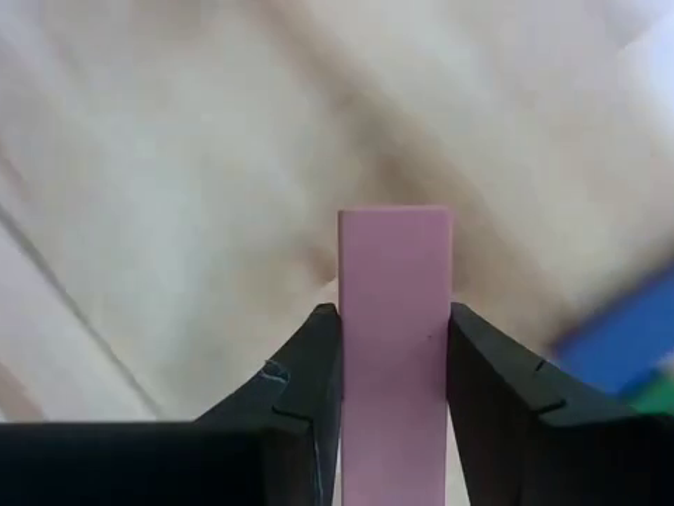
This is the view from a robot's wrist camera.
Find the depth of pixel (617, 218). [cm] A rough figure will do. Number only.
17

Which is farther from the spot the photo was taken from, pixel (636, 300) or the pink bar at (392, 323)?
pixel (636, 300)

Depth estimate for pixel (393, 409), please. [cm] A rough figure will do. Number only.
9

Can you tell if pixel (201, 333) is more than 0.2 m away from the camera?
No

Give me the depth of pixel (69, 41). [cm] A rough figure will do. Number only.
17

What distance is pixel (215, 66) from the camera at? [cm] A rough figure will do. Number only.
17

